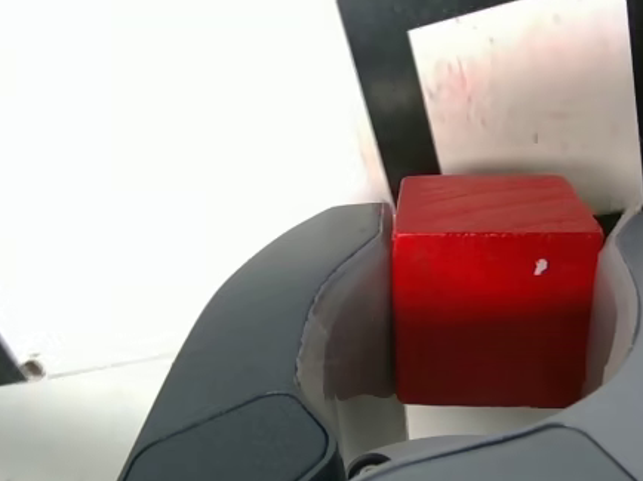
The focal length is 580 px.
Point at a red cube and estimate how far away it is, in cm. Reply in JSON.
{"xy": [495, 253], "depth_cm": 10.8}
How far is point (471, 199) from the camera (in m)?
0.12
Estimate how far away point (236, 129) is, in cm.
18.6
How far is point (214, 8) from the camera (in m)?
0.17
